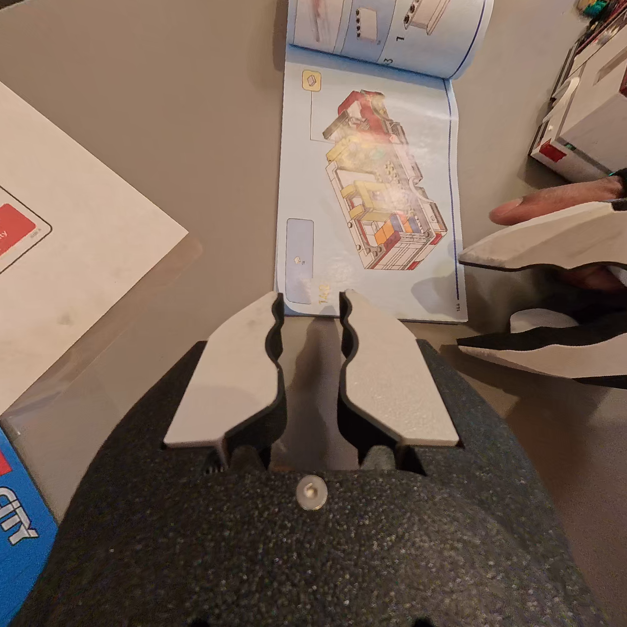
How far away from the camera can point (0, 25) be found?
0.156 metres

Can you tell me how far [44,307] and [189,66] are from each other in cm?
17.3

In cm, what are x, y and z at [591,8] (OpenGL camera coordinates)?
(25.8, 28.3, -24.4)

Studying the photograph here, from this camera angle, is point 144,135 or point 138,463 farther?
point 144,135

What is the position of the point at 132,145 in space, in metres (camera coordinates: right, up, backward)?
(-0.110, 0.101, -0.159)

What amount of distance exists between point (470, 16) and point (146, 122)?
0.213 m

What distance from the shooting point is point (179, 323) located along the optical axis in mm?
149

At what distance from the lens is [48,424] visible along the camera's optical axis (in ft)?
0.431

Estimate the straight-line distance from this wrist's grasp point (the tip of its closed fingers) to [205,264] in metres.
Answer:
0.068

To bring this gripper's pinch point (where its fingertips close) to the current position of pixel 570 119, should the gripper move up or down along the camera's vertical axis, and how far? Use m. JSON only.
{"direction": "up", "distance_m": 0.126}

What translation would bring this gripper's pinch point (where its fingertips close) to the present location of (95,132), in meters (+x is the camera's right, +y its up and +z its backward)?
(-0.129, 0.098, -0.012)

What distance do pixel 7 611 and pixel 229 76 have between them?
282 millimetres

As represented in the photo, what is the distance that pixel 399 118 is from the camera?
191mm

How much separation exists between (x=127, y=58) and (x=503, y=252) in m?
0.250

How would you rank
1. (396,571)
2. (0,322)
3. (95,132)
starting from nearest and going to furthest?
(396,571)
(0,322)
(95,132)

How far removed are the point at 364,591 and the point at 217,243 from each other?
161 millimetres

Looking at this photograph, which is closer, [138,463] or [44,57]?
[138,463]

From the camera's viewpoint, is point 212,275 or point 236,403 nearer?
point 236,403

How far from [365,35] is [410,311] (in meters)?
0.179

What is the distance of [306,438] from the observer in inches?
5.99

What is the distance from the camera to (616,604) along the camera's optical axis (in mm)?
168

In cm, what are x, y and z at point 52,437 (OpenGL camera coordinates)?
(-13.0, -6.2, -13.1)

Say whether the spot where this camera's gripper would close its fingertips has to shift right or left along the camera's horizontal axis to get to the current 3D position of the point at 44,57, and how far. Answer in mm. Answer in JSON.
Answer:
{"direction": "left", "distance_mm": 161}

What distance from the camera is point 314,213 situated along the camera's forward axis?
0.170m

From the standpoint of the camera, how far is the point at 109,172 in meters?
0.154

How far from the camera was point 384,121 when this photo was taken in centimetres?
18.8

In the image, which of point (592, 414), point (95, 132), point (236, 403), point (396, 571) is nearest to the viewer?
point (396, 571)
